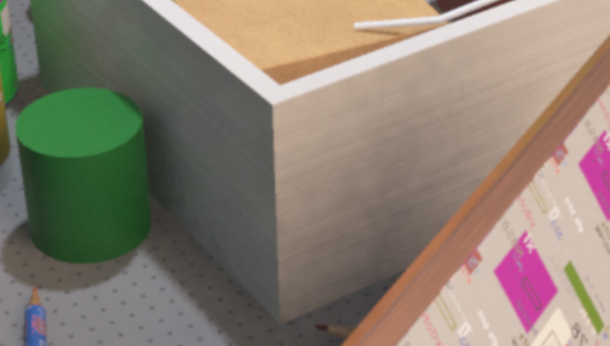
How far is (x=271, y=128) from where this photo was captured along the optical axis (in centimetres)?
65.1

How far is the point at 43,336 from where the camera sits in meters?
0.693

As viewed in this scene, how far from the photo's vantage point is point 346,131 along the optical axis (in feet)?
2.216

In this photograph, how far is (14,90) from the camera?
34.28 inches

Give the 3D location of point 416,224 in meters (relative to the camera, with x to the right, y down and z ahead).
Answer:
(0.052, 0.024, 0.732)

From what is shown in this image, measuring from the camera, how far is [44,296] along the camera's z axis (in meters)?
0.729

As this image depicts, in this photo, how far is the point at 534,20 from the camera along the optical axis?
0.711m

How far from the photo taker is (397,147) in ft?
2.294

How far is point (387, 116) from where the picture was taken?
68.6cm

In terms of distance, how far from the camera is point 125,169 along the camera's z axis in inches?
28.76
